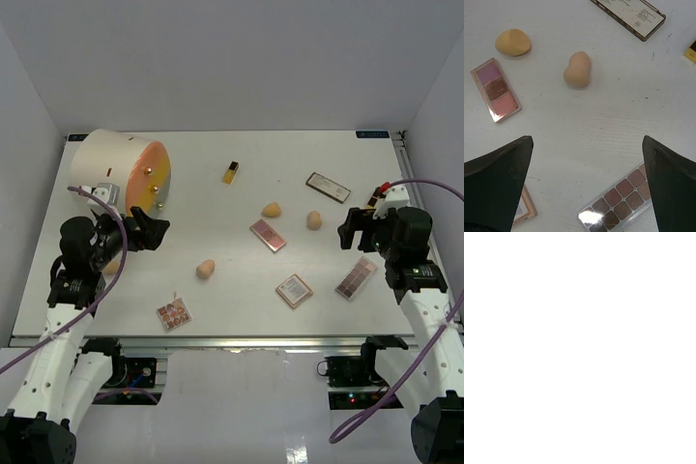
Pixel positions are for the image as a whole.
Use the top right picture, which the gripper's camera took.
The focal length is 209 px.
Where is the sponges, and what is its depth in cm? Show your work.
Position in the image: (578, 69)
Edge pixels: (576, 52), (576, 87)
Size in pixels = 87 - 52 = 35 px
True size ~ 5.3 cm
Depth = focal length * true size / size in pixels = 209 * 5.3 / 35 = 31.6 cm
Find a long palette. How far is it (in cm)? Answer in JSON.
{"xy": [619, 201], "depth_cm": 28.3}
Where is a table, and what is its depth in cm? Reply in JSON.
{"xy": [601, 132], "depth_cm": 31.0}
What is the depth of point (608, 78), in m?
0.326
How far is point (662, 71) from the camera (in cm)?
31.9
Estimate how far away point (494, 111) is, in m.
0.332
